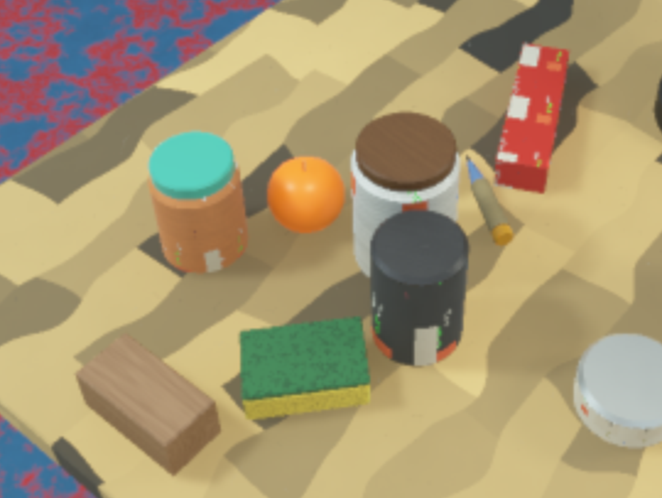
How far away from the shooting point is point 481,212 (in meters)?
0.952

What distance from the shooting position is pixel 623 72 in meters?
1.082

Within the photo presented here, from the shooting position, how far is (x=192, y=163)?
870mm

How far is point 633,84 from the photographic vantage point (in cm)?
106.9

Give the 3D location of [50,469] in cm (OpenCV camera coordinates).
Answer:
(-41.9, 32.9, 174.1)

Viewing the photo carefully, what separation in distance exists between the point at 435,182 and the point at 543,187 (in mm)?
186

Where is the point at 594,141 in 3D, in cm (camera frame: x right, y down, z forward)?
(25.5, -10.3, 101.8)

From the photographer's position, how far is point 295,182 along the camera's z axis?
0.915 meters

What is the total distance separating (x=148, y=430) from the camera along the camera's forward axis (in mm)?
788

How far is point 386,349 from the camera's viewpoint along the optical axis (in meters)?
0.857

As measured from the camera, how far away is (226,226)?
2.941ft
